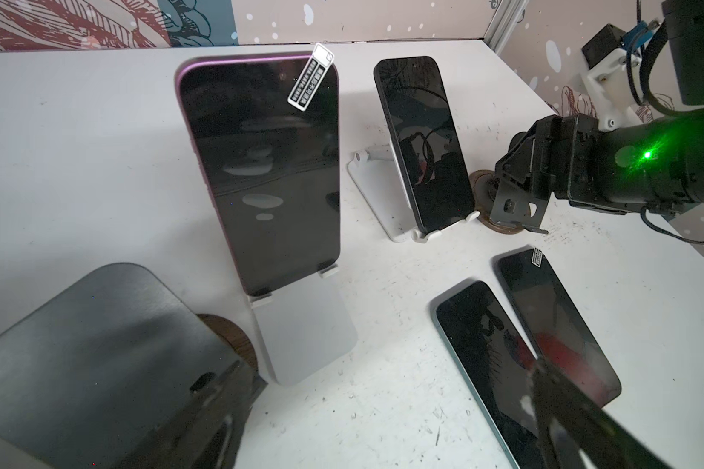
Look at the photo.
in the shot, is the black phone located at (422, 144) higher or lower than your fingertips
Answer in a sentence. In the shot, the black phone located at (422, 144) appears higher than the fingertips.
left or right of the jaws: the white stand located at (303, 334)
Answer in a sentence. The white stand located at (303, 334) is positioned to the gripper's left.
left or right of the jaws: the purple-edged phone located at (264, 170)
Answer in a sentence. The purple-edged phone located at (264, 170) is positioned to the gripper's left.
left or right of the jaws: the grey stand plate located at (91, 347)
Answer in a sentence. The grey stand plate located at (91, 347) is positioned to the gripper's left.
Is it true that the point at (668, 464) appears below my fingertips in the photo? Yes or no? Yes.
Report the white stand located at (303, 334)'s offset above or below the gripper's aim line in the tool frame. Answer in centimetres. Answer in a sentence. In the gripper's own frame, the vertical correction needed to align with the white stand located at (303, 334) is 9.7 cm down.
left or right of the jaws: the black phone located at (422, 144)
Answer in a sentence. The black phone located at (422, 144) is positioned to the gripper's right.
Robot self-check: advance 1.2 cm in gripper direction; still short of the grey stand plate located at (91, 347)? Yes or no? Yes.
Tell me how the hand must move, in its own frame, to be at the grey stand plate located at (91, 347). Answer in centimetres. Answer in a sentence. The hand-frame displacement from the fingertips to the grey stand plate located at (91, 347) is 13.1 cm to the left, 2.2 cm down and 2.9 cm forward.
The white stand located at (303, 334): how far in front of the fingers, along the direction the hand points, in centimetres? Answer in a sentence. Moving straight along its axis, the tool tip reaches the level of the white stand located at (303, 334) after 10.0 cm.
